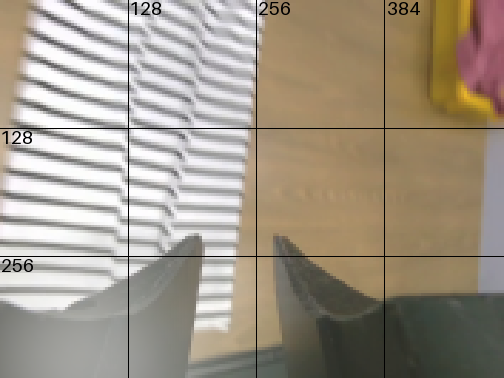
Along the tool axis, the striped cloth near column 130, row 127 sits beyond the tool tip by 16.9 centimeters.
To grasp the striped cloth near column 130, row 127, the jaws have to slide left.
